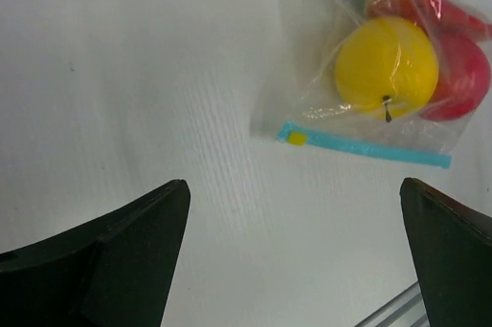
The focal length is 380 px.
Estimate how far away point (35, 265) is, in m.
0.067
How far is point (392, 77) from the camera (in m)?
0.265
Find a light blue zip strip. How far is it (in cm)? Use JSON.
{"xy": [317, 138], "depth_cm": 30.0}
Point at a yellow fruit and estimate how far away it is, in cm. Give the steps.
Pixel: (387, 69)
Edges: (340, 51), (436, 83)
Apparent size = sqrt((436 - 340)^2 + (83 - 51)^2) = 101 px
True size ≈ 7.5 cm
Distance from the camera = focal length * true size / apparent size = 380 * 7.5 / 101 = 28.2 cm
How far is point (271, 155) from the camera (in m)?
0.289
